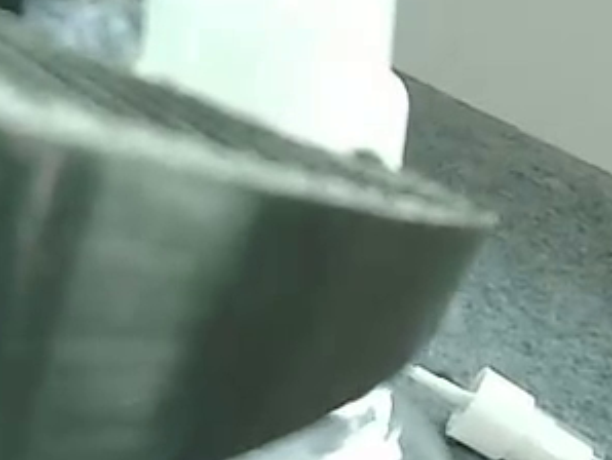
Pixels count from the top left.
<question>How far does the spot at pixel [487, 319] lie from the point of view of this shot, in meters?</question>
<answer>0.327 m</answer>
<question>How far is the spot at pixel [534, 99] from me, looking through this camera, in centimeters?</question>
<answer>44.5 cm</answer>
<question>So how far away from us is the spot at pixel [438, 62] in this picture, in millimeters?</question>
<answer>459 mm</answer>
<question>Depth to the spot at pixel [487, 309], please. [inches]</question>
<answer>13.1 in</answer>
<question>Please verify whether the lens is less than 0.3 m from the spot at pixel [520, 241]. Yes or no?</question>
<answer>no</answer>
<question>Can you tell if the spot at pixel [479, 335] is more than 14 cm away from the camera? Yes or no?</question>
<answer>yes</answer>
